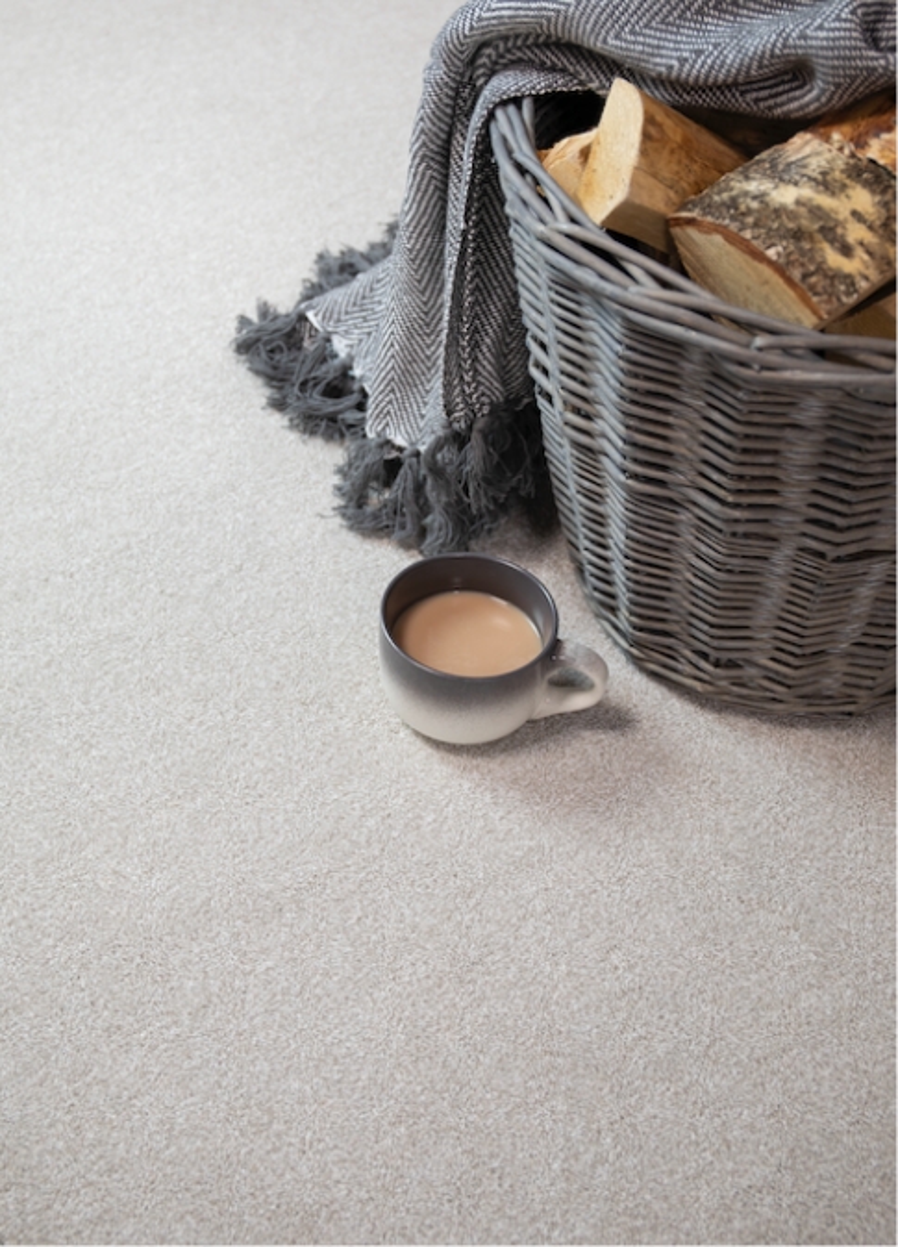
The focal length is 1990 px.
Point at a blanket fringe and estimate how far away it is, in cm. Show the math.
Pixel: (382, 469)
Endpoints: (241, 317), (545, 529)
Size in pixels = √((545 − 241)² + (529 − 317)²) = 371 px
Real size ≈ 22.8 cm
Distance = focal length × real size / size in pixels = 1990 × 22.8 / 371 = 122.3 cm
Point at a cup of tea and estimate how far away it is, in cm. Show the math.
Pixel: (478, 651)
Endpoints: (380, 612), (600, 697)
Size in pixels = √((600 − 380)² + (697 − 612)²) = 236 px
Real size ≈ 13.0 cm
Distance = focal length × real size / size in pixels = 1990 × 13.0 / 236 = 109.6 cm
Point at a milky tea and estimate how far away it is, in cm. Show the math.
Pixel: (467, 634)
Endpoints: (393, 627), (541, 642)
Size in pixels = √((541 − 393)² + (642 − 627)²) = 149 px
Real size ≈ 8.2 cm
Distance = focal length × real size / size in pixels = 1990 × 8.2 / 149 = 109.5 cm
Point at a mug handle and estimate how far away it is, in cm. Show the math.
Pixel: (576, 688)
Endpoints: (545, 717), (591, 651)
Size in pixels = √((591 − 545)² + (717 − 651)²) = 80 px
Real size ≈ 4.4 cm
Distance = focal length × real size / size in pixels = 1990 × 4.4 / 80 = 109.5 cm
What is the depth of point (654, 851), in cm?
105.7
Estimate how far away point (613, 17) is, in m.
1.018
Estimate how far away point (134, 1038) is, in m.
0.976
